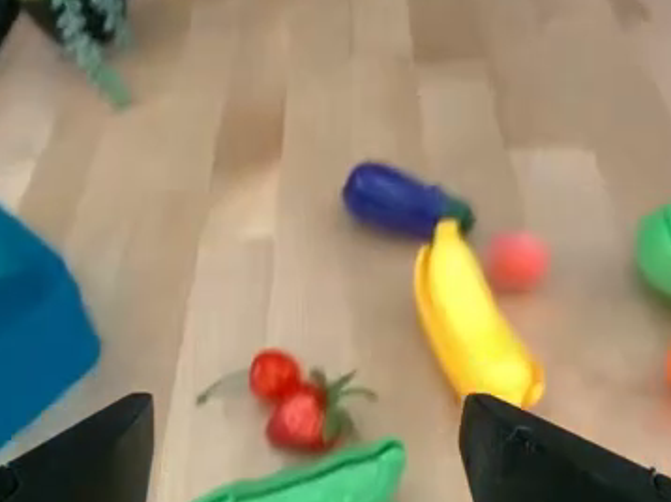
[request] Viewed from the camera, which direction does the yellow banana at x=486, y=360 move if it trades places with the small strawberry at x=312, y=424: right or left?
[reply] left
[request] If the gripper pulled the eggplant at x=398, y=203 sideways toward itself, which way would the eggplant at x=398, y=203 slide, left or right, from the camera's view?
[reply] left
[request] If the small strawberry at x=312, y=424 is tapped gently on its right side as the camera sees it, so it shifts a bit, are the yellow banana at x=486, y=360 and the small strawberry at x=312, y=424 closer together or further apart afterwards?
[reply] further apart
